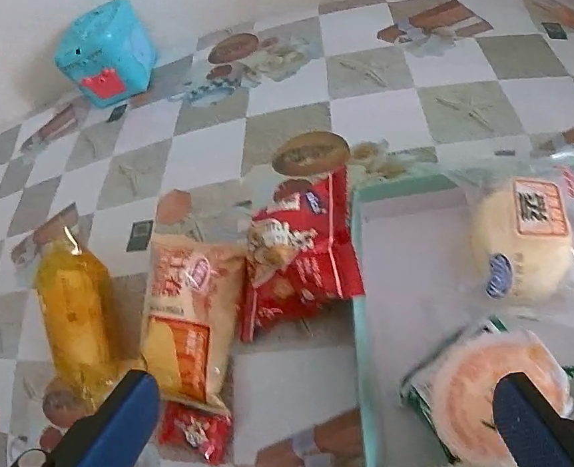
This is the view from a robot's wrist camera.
In this image, the depth of the spot at pixel [286, 146] is roughly twenty-eight centimetres.
In this image, the depth of the spot at pixel [224, 370] is roughly twenty-one centimetres.
In this image, the depth of the spot at pixel [87, 136] is roughly thirty-eight centimetres.
In this image, the depth of the spot at pixel [309, 437] is roughly nineteen centimetres.
In this image, the depth of the spot at pixel [311, 235] is roughly nineteen centimetres.
In this image, the depth of the spot at pixel [473, 60] is roughly twenty-eight centimetres.
From the lens, the spot at pixel [450, 200] is about twenty-two centimetres away.
